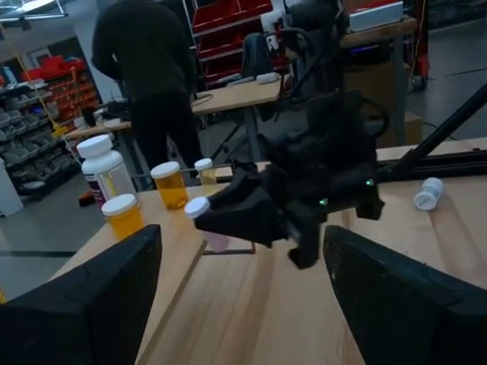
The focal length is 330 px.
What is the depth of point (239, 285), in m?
0.547
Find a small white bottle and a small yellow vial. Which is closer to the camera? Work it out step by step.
Small white bottle: pixel (106, 172), depth ~ 50.3 cm
Small yellow vial: pixel (121, 211), depth ~ 41.8 cm
Compare the depths: 41.8 < 50.3
Closer to the camera: small yellow vial
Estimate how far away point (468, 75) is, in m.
3.615
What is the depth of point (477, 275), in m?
0.448
